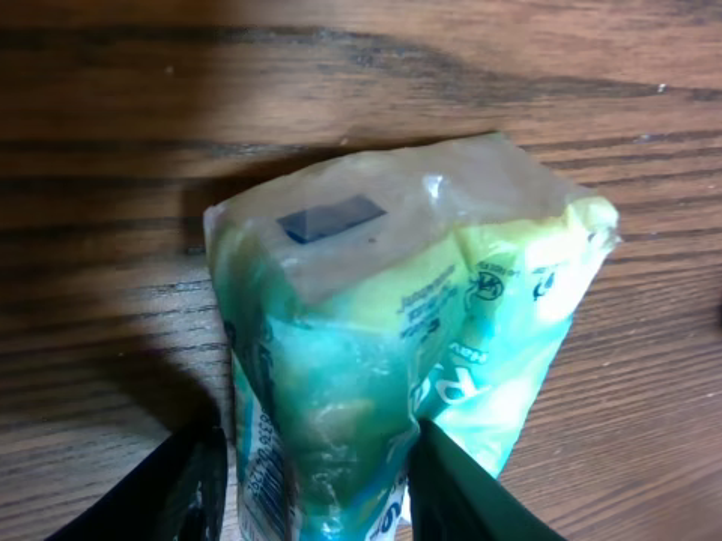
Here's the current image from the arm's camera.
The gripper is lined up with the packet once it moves 1 cm right and 5 cm up.
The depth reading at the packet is 6 cm.
